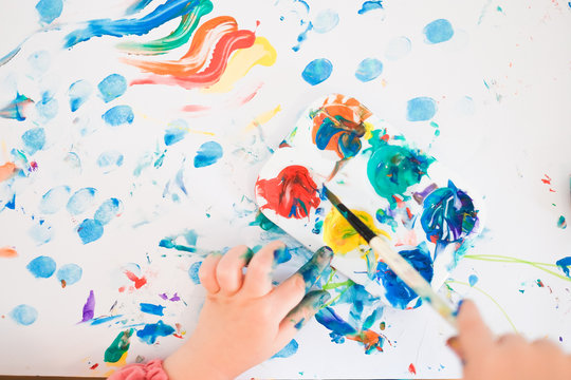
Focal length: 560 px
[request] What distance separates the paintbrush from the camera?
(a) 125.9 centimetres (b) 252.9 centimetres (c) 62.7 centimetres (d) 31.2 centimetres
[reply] d
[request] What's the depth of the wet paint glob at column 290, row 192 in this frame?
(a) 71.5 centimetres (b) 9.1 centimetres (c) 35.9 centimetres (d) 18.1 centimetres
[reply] c
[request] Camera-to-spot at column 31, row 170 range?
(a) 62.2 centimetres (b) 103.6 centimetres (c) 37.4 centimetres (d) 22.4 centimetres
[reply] c
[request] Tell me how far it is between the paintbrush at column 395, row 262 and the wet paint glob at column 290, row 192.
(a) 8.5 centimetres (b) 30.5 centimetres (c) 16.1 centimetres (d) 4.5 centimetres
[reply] a
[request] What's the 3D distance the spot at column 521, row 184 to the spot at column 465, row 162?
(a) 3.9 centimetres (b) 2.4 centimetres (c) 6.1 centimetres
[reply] a
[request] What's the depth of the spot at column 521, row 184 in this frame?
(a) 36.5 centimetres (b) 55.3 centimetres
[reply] a
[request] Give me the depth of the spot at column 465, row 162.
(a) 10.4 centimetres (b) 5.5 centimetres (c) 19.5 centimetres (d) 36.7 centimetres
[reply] d
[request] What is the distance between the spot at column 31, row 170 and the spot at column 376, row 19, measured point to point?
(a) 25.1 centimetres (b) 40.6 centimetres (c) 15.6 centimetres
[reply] a
